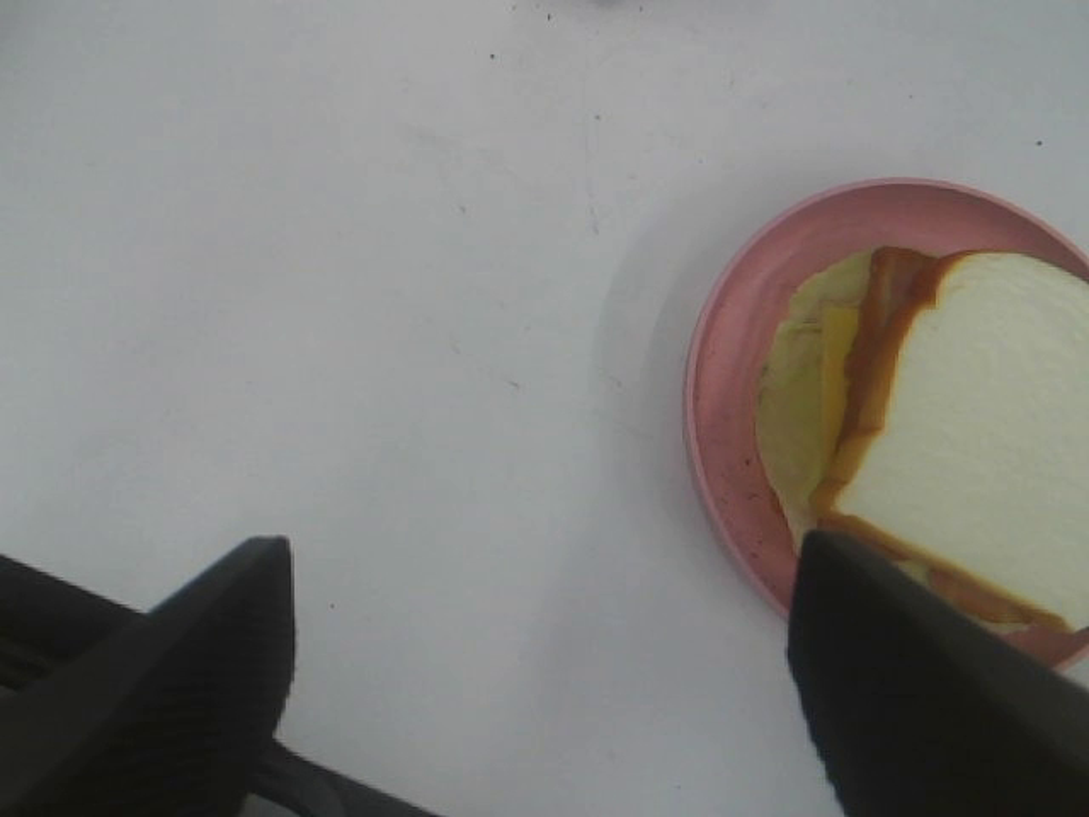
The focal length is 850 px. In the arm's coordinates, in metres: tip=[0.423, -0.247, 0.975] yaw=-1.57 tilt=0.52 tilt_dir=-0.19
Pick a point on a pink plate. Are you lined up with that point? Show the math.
Pink plate: at (724, 400)
Going straight down, the gripper lands at: (465, 531)
Offset right in the picture ≈ 0.108 m
Offset up in the picture ≈ 0.056 m
Picture right, in the arm's axes = (cos(yaw), sin(yaw)) = (cos(-1.57), sin(-1.57)) = (0.001, -1.000)
Picture up, in the arm's axes = (-sin(yaw), cos(yaw)) = (1.000, 0.001)
Move = offset right · picture right + offset up · picture up = 0.108 · (0.001, -1.000) + 0.056 · (1.000, 0.001) = (0.056, -0.108) m
Target = tip + move = (0.423, -0.247) + (0.056, -0.108) = (0.479, -0.355) m
Length of the move = √(0.056² + (-0.108)²) = 0.122 m
Lined up (within 0.02 m)? 0.122 ≥ 0.02, so no
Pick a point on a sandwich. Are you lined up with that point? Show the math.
Sandwich: at (953, 451)
Going straight down, the gripper lands at: (465, 531)
Offset right in the picture ≈ 0.180 m
Offset up in the picture ≈ 0.033 m
Picture right, in the arm's axes = (cos(yaw), sin(yaw)) = (cos(-1.57), sin(-1.57)) = (0.001, -1.000)
Picture up, in the arm's axes = (-sin(yaw), cos(yaw)) = (1.000, 0.001)
Move = offset right · picture right + offset up · picture up = 0.180 · (0.001, -1.000) + 0.033 · (1.000, 0.001) = (0.033, -0.180) m
Target = tip + move = (0.423, -0.247) + (0.033, -0.180) = (0.456, -0.427) m
Length of the move = √(0.033² + (-0.180)²) = 0.183 m
Lined up (within 0.02 m)? 0.183 ≥ 0.02, so no
